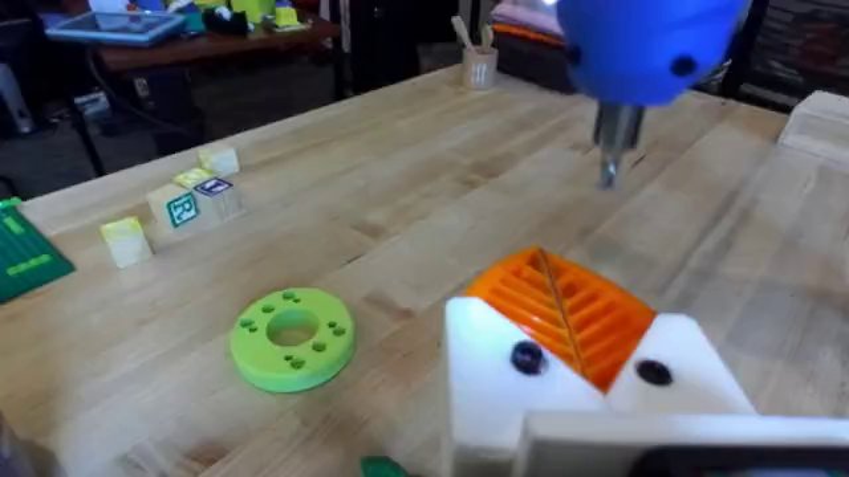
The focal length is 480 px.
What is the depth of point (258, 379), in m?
0.34
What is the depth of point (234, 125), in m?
2.72
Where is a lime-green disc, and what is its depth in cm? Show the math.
Pixel: (293, 329)
Endpoints: (230, 340), (353, 340)
Span in pixels = 353 - 230 = 123 px
Physical span: about 9.0 cm
Depth = focal length * physical span / span in pixels = 480 * 9.0 / 123 = 35.1 cm
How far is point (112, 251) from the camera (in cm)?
42.8
